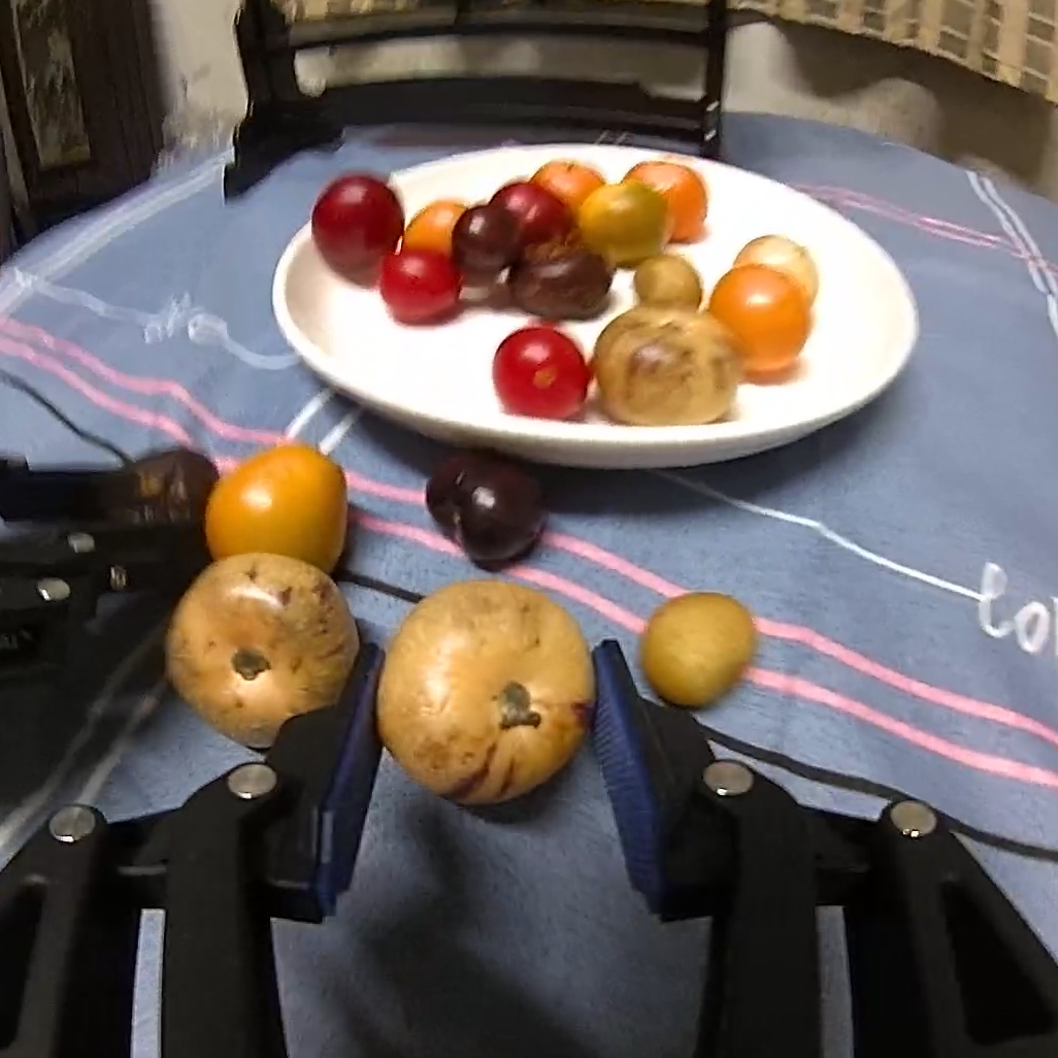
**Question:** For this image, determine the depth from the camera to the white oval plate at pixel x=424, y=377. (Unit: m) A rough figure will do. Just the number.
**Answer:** 0.22

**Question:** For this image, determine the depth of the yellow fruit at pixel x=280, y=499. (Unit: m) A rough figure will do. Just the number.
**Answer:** 0.15

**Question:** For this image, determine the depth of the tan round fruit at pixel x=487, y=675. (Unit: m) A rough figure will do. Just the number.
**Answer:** 0.10

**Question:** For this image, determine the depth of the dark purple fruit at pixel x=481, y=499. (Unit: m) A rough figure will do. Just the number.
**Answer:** 0.16

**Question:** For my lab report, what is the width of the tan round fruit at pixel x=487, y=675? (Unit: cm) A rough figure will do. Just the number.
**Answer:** 4

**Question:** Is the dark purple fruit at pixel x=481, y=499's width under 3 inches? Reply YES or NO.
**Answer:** YES

